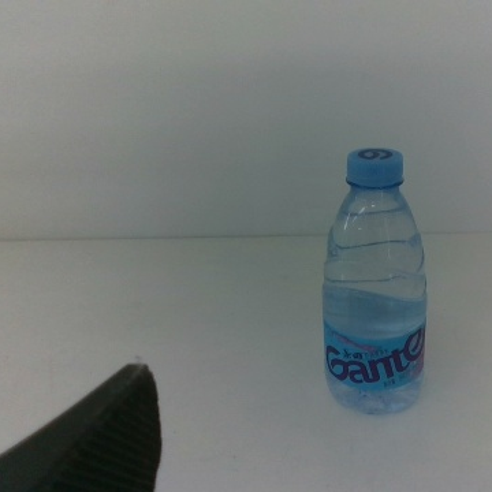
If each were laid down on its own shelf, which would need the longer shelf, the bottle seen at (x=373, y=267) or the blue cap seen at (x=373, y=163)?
the bottle
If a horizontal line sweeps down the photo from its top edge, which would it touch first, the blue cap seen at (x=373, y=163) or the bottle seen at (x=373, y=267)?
the blue cap
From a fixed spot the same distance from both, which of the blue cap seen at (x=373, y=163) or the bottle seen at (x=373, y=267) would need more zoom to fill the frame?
the blue cap
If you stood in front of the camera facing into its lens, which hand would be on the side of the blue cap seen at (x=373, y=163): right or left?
left
